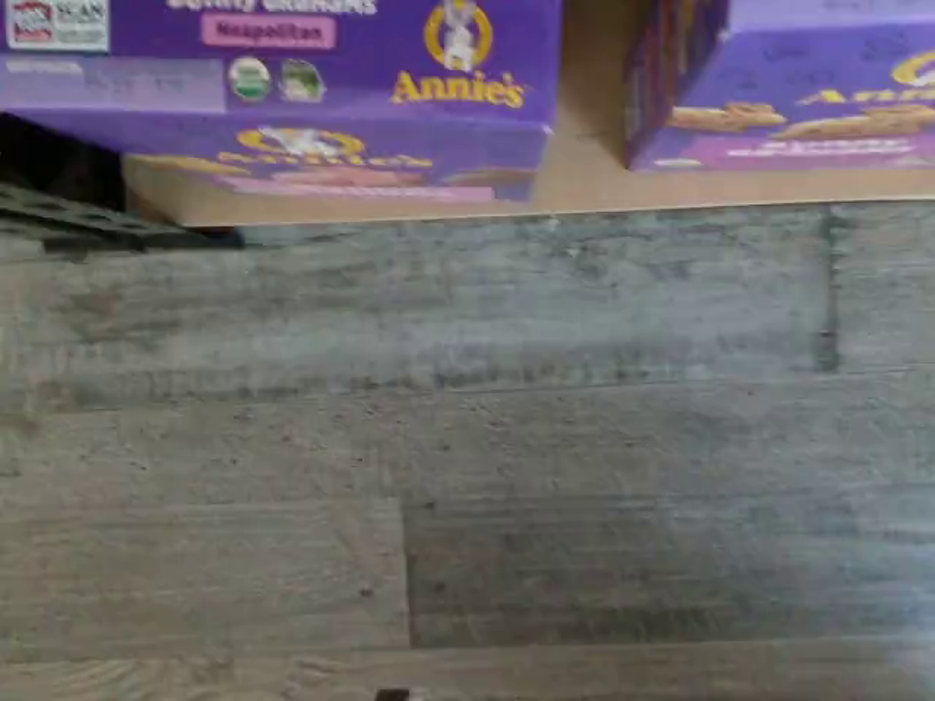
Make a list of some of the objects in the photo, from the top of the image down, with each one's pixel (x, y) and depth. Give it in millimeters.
purple cracker box: [725, 85], 253 mm
purple cracker box: [440, 100], 212 mm
brown cardboard sheet: [583, 171], 411 mm

